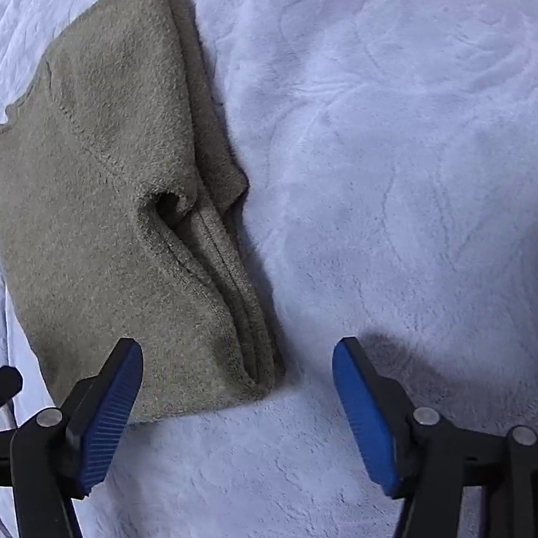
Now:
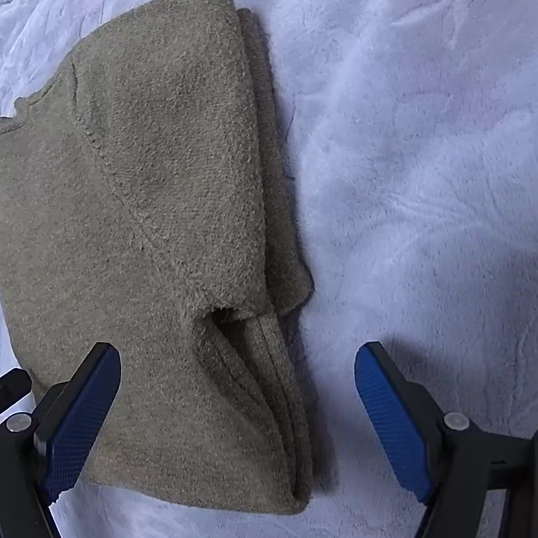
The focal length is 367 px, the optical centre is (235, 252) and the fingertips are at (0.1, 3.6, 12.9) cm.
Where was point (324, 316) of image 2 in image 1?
[261, 205]
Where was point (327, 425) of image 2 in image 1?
[285, 314]
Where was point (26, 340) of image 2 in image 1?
[25, 299]
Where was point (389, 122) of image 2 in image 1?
[277, 31]
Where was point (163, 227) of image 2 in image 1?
[119, 159]
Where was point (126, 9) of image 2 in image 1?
[83, 11]
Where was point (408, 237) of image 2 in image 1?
[312, 115]
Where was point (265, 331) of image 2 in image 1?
[207, 222]
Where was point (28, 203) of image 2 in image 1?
[20, 180]
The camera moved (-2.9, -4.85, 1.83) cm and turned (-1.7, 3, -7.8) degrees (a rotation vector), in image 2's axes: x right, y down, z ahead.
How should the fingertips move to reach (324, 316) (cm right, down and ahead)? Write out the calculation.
Match in image 1: (261, 205)
Lens distortion: small
With the camera's turn undone = (261, 205) rotated by (1.7, -3, 7.8) degrees = (249, 197)
Parallax in y = 197 - 316 = -119 px
Pixels from centre = 197 - 252 = -55 px
Depth = (focal length * move down - pixels from centre * move ahead) / parallax = (367 * (-4.85) - (-55) * 1.83) / (-119) = (-1779.95 - (-100.65)) / (-119) = -1679.3 / (-119) = 14.1 cm
Right of the camera = (x - centre x) * depth / focal length = (324 - 235) * 14.1 / 367 = 3.4 cm
Down from the camera = (y - centre y) * depth / focal length = (316 - 252) * 14.1 / 367 = 2.5 cm
Offset = (right, down, depth) - fingertips = (3.4, 2.5, 14.1) - (0.1, 3.6, 12.9) = (3.3, -1.1, 1.2) cm
Would closing now pinch that exact spot? maybe
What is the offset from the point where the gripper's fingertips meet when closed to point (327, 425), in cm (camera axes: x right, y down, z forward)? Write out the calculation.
Match in image 1: (285, 314)
Lens distortion: too large to triangulate
Depth by eye: about 13.1 cm
Right of the camera: about 3.7 cm
Down from the camera: about 6.9 cm
Offset = (right, down, depth) - fingertips = (3.7, 6.9, 13.1) - (0.1, 3.6, 12.9) = (3.6, 3.3, 0.2) cm
Would closing now pinch that exact spot? no
